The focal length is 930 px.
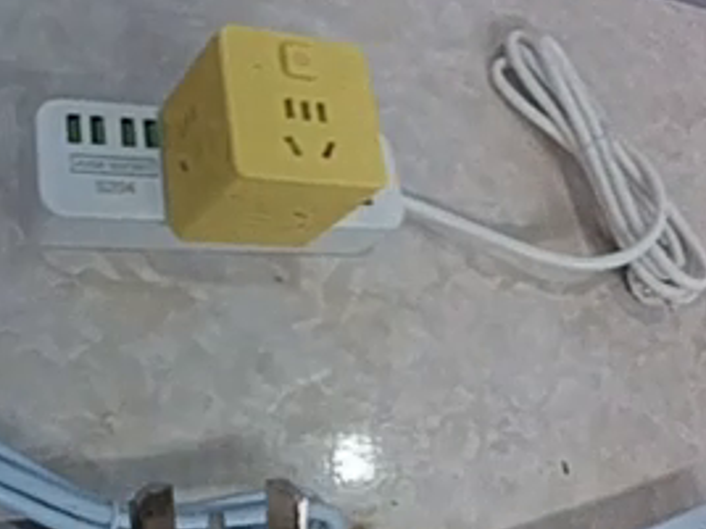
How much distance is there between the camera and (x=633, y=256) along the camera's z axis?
455 mm

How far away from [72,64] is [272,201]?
12.8 cm

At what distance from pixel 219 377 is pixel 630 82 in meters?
0.362

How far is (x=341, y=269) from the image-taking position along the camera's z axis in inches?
16.27

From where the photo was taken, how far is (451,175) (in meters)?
0.469

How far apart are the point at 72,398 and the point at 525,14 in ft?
1.208

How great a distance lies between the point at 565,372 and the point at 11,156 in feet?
0.934

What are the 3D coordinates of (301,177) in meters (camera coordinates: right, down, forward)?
(-0.017, -0.028, 0.305)

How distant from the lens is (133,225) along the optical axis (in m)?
0.339

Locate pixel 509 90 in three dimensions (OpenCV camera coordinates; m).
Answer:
(0.088, -0.095, 0.505)

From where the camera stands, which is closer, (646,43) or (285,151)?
(285,151)

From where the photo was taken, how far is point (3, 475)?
11.12 inches

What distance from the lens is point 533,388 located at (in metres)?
0.448

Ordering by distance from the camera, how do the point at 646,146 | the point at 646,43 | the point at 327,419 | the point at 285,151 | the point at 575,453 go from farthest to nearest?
the point at 646,43 → the point at 646,146 → the point at 575,453 → the point at 327,419 → the point at 285,151

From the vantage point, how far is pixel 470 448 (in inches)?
16.38

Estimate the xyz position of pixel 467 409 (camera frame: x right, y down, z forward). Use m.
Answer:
(0.053, 0.066, 0.423)

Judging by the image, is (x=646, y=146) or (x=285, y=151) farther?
(x=646, y=146)

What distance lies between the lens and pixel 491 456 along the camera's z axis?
421 mm

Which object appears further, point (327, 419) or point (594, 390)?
point (594, 390)

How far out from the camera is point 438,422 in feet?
1.353

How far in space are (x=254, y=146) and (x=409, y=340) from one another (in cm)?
15.2

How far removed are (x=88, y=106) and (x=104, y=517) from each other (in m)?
0.154

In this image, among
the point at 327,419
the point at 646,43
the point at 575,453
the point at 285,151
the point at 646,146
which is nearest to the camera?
the point at 285,151
